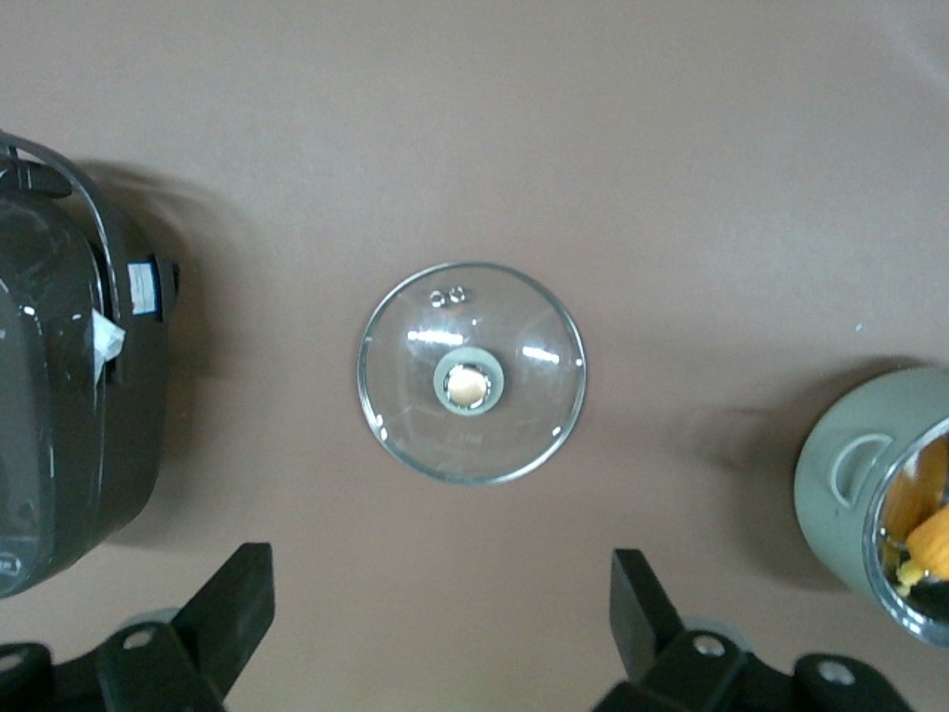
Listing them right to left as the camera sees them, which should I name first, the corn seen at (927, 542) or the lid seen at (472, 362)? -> the corn
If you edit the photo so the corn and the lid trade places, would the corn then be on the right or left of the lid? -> left
